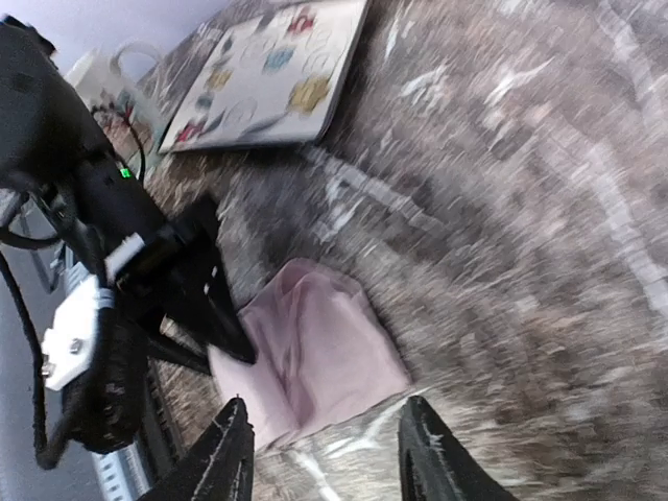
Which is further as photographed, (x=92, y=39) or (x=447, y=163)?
(x=92, y=39)

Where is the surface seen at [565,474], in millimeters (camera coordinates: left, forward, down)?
(-129, 135, 120)

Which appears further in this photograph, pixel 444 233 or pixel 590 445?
pixel 444 233

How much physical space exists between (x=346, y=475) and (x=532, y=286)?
155mm

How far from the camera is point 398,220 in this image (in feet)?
0.753

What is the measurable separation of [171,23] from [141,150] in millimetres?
320

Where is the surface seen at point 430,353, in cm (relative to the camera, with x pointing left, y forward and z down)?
(-6.0, 19.2, 5.8)

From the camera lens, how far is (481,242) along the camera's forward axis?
0.202 meters

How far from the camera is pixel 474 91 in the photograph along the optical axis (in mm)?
241

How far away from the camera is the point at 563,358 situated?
0.159 m

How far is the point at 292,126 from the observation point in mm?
279

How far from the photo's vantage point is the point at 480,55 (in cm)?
25.0

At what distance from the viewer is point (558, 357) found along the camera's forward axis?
0.527 ft

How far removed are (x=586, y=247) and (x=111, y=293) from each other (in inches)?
9.66

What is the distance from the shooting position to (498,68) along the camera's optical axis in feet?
0.786

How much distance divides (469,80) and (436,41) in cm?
6.3

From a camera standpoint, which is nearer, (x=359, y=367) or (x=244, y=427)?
(x=244, y=427)

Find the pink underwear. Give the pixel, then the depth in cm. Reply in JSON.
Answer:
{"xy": [313, 350], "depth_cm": 22.1}
